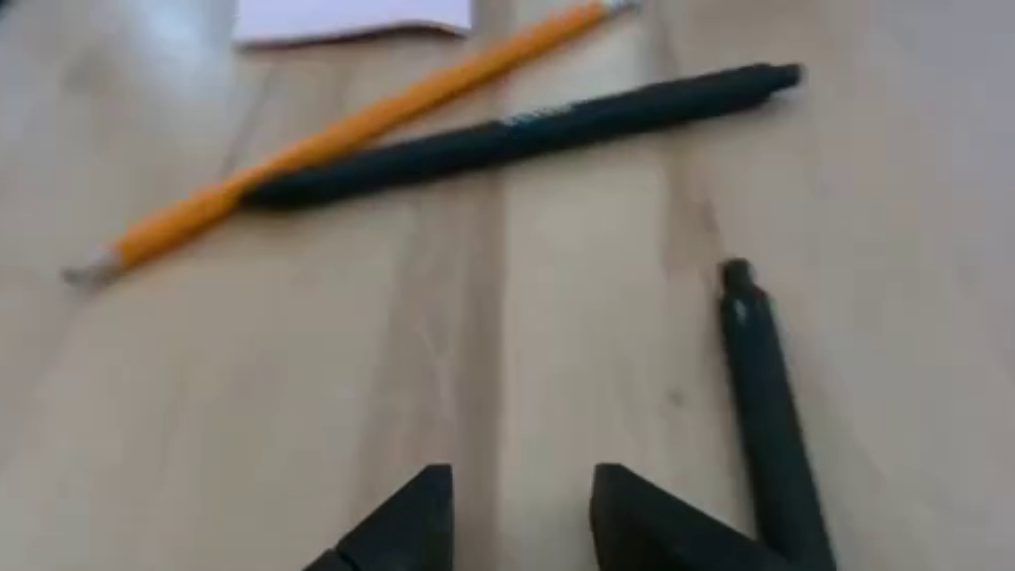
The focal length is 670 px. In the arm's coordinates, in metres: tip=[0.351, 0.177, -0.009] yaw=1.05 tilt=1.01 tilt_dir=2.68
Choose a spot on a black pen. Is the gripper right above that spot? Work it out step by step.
Black pen: pixel (571, 125)
Spot straight below the gripper: (522, 494)
Offset right in the picture: about 0.016 m
Offset up in the picture: about 0.092 m
Picture right, in the arm's axes = (cos(yaw), sin(yaw)) = (cos(1.05), sin(1.05)) = (0.498, 0.867)
Picture up, in the arm's axes = (-sin(yaw), cos(yaw)) = (-0.867, 0.498)
Move = offset right * picture right + offset up * picture up = 0.016 * (0.498, 0.867) + 0.092 * (-0.867, 0.498) = (-0.072, 0.060) m
Goal = tip + move = (0.351, 0.177) + (-0.072, 0.060) = (0.279, 0.237) m
Distance to move = sqrt((-0.072)^2 + 0.060^2) = 0.094 m
Lined up (within 0.02 m)? 0.094 >= 0.02, so no
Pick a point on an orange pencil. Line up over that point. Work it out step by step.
Orange pencil: pixel (167, 229)
Spot straight below the gripper: (522, 494)
Offset right in the picture: about -0.076 m
Offset up in the picture: about 0.066 m
Picture right, in the arm's axes = (cos(yaw), sin(yaw)) = (cos(1.05), sin(1.05)) = (0.498, 0.867)
Picture up, in the arm's axes = (-sin(yaw), cos(yaw)) = (-0.867, 0.498)
Move = offset right * picture right + offset up * picture up = -0.076 * (0.498, 0.867) + 0.066 * (-0.867, 0.498) = (-0.095, -0.033) m
Goal = tip + move = (0.351, 0.177) + (-0.095, -0.033) = (0.256, 0.144) m
Distance to move = sqrt((-0.095)^2 + (-0.033)^2) = 0.101 m
Already lined up (within 0.02 m)? 0.101 >= 0.02, so no
